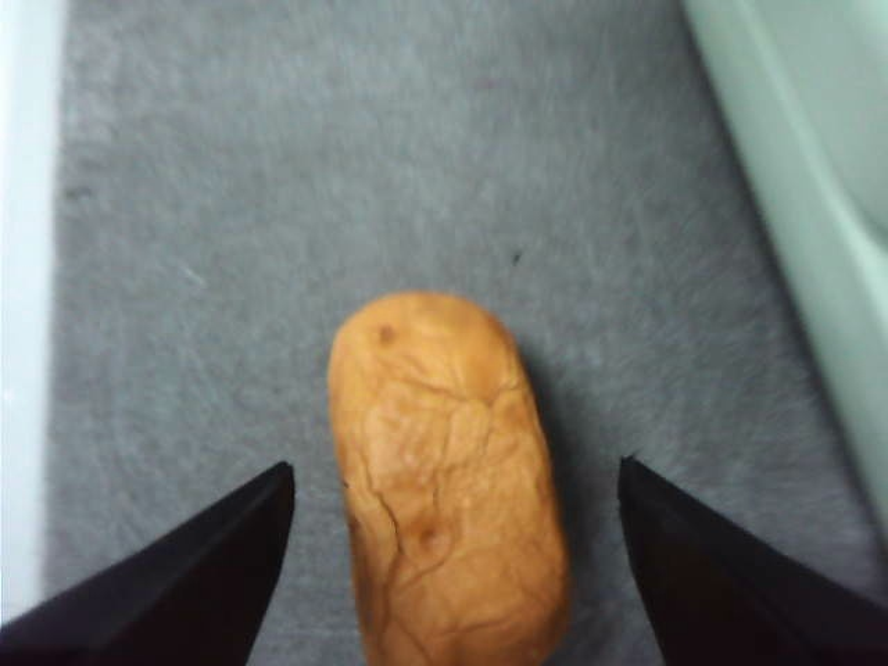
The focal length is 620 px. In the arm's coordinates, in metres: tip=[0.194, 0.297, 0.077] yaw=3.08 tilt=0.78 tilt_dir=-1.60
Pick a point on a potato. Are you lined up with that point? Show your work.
Potato: at (447, 479)
Where the gripper would land if lowered vertically: (460, 485)
Offset right in the image ≈ -0.003 m
Offset up in the image ≈ 0.001 m
Image right, in the arm's axes = (cos(yaw), sin(yaw)) = (cos(3.08), sin(3.08)) = (-0.998, 0.062)
Image up, in the arm's axes = (-sin(yaw), cos(yaw)) = (-0.062, -0.998)
Move = offset right × image right + offset up × image up = -0.003 × (-0.998, 0.062) + 0.001 × (-0.062, -0.998) = (0.003, -0.001) m
Target = tip + move = (0.194, 0.297) + (0.003, -0.001) = (0.197, 0.296) m
Distance to move = √(0.003² + (-0.001)²) = 0.003 m
Lined up (within 0.02 m)? 0.003 < 0.02, so yes
